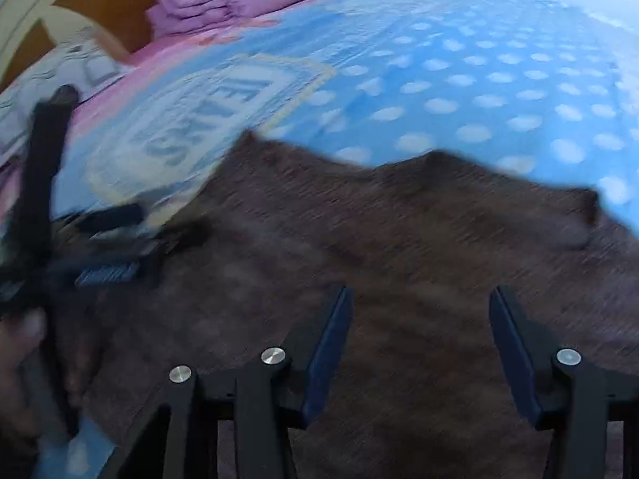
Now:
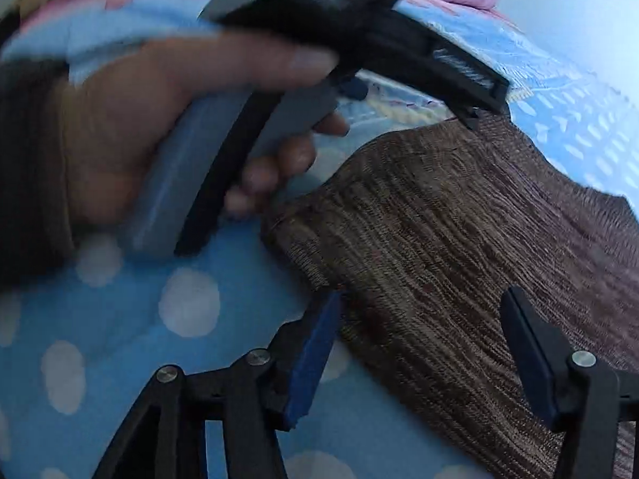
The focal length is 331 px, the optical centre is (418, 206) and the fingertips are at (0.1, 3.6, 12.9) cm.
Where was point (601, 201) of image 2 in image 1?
[399, 178]
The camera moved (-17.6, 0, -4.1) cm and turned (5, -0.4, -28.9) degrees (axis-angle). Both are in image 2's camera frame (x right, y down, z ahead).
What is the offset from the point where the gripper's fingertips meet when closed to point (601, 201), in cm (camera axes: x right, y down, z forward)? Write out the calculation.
Same point in image 1: (399, 178)
Lens distortion: too large to triangulate
Depth ≈ 26.9 cm
Right of the camera ≈ 16.7 cm
Down from the camera ≈ -0.5 cm
Offset = (right, down, depth) - fingertips = (16.7, -0.5, 26.9) - (0.1, 3.6, 12.9) = (16.6, -4.1, 14.0) cm
Is that point where the fingertips would close? no
